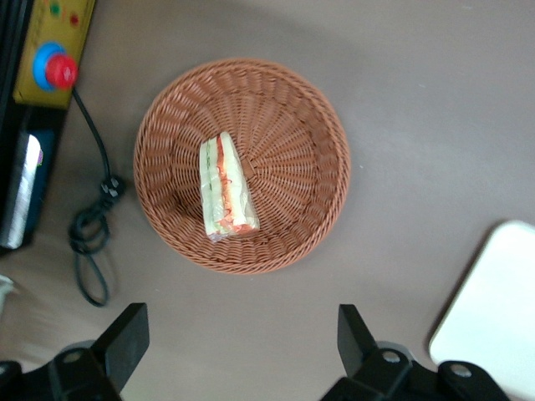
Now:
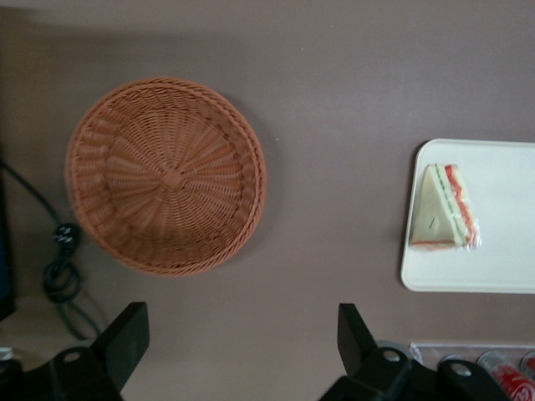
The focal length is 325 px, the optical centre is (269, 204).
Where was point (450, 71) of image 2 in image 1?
out of view
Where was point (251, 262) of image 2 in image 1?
[286, 279]
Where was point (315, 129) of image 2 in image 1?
[403, 170]
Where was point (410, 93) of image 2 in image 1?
[511, 168]
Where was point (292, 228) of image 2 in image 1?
[341, 260]
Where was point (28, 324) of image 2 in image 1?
[38, 262]
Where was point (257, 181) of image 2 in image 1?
[334, 204]
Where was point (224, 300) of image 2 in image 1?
[244, 307]
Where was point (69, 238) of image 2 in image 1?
[114, 192]
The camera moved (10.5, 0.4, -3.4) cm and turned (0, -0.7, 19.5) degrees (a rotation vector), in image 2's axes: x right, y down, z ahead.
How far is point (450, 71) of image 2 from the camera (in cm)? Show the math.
Match in image 1: out of view, so can't triangulate
Depth by eye ≈ 50.8 cm
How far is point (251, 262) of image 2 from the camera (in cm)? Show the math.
Match in image 1: (286, 279)
Lens distortion: small
Corrected for the turn = (286, 279) rotated by (0, 0.7, -19.5) degrees = (314, 268)
Shift in x = 314 - 251 = 63 px
Pixels from centre = 314 - 269 = 45 px
Depth = (focal length · move right - pixels from centre · move ahead) / shift = (325 · 10.5 - 45 · (-3.4)) / 63 = (3412.5 - (-153)) / 63 = 3565.5 / 63 = 56.6 cm
